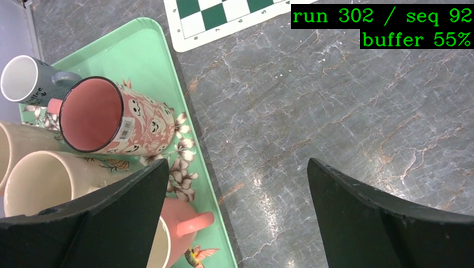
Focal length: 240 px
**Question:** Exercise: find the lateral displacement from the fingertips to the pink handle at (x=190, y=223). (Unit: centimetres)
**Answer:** Left by 5.0 cm

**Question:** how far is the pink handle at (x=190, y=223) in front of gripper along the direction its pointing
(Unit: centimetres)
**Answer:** 0.8 cm

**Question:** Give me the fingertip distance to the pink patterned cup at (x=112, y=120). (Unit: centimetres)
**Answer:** 23.1 cm

